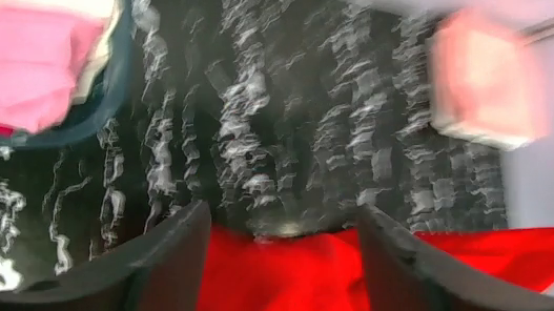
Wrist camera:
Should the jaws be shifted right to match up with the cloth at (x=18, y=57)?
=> no
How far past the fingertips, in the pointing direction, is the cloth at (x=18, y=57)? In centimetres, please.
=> approximately 22.4 centimetres
